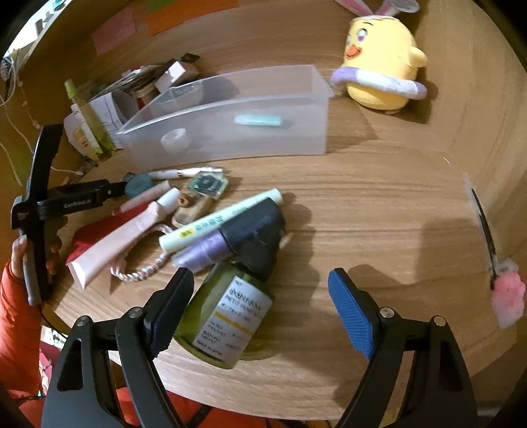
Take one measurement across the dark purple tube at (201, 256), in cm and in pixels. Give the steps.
Actual span ≈ 2.0 cm
Opposite edges: (194, 243), (207, 267)
Span in the image = √((207 − 194)² + (267 − 243)²) = 27 px
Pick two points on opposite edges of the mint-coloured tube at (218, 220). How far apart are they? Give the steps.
Actual span ≈ 10.9 cm
Opposite edges: (161, 247), (280, 193)
Span in the image = √((280 − 161)² + (247 − 193)²) = 131 px
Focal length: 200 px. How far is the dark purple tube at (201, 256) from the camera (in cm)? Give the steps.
Distance = focal length × actual span / span in the image = 200 × 2.0 / 27 = 14.8 cm
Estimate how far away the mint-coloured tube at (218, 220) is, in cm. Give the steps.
Distance = focal length × actual span / span in the image = 200 × 10.9 / 131 = 16.6 cm
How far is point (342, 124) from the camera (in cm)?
25.0
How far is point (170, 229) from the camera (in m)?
0.172
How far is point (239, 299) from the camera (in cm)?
9.7
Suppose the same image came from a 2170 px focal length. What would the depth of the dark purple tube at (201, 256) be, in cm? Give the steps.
Distance = focal length × actual span / span in the image = 2170 × 2.0 / 27 = 160.7 cm
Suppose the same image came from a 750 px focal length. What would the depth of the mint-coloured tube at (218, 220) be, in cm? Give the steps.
Distance = focal length × actual span / span in the image = 750 × 10.9 / 131 = 62.4 cm
